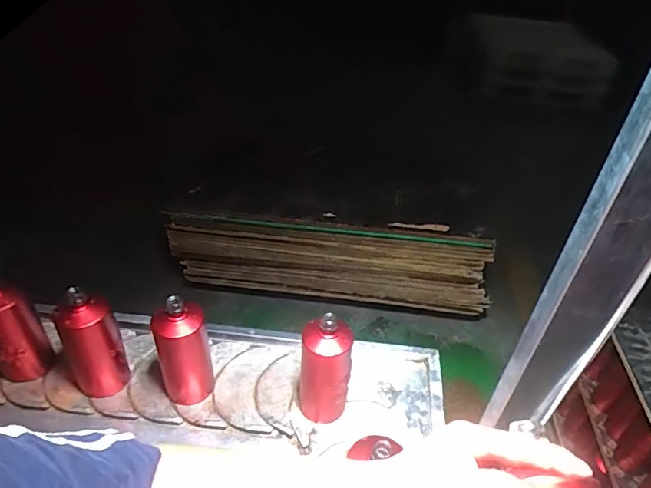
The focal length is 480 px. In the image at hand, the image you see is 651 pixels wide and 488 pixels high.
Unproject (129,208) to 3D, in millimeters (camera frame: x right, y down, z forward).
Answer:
(-666, -122, 1685)

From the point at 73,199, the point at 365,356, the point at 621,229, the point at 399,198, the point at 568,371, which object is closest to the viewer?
the point at 621,229

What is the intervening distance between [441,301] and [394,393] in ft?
3.34

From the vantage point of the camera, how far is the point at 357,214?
6.136 feet

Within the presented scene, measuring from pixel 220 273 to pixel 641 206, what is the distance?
165.0 centimetres

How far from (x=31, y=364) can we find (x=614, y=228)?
0.91m

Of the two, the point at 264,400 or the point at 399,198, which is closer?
the point at 264,400

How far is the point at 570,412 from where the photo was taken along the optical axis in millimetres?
1488

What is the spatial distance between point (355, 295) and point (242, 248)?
46.9 centimetres

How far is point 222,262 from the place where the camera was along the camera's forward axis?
1845mm

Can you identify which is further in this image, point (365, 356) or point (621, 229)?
point (365, 356)

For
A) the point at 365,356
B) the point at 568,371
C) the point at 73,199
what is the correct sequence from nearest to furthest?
the point at 568,371
the point at 365,356
the point at 73,199

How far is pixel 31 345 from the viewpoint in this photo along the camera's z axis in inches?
33.68

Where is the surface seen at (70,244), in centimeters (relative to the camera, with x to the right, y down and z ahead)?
(-88.7, 0.1, 173.6)

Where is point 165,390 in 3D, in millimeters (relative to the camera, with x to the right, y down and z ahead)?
(-282, 261, 873)

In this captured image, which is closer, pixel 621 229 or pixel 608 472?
pixel 621 229

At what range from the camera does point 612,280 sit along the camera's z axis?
42.9 centimetres

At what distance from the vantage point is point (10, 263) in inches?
68.01

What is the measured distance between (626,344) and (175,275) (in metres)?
1.52

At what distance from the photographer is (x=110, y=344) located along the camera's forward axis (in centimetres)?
81.5

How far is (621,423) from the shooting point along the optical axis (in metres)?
1.21

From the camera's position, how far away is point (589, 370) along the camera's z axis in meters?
1.40

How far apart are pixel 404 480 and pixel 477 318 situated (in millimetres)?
1754
